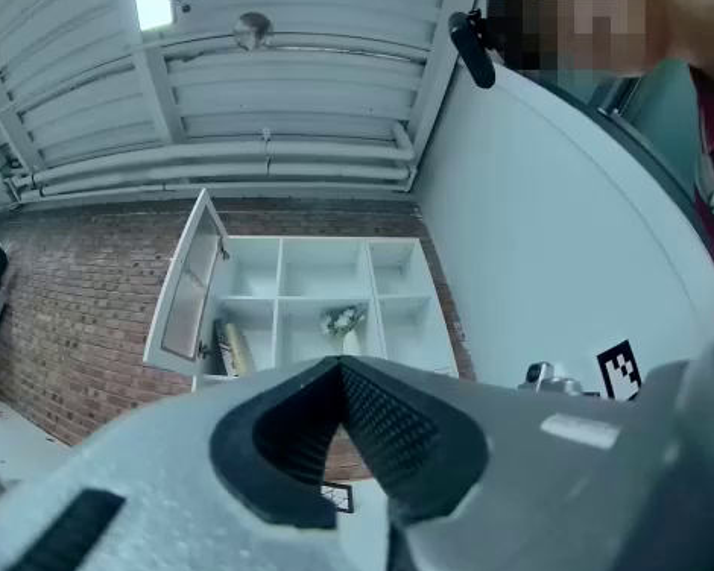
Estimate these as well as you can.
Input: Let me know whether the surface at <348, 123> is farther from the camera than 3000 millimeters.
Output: No.
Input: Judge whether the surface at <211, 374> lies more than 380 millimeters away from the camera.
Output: Yes.
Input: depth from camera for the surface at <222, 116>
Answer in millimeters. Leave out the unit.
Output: 1199
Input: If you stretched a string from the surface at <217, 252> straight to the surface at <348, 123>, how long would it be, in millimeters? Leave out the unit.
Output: 1342
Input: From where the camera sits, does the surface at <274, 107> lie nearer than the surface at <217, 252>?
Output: No.
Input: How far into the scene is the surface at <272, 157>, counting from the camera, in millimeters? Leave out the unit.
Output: 1302
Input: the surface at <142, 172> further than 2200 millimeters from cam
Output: No.
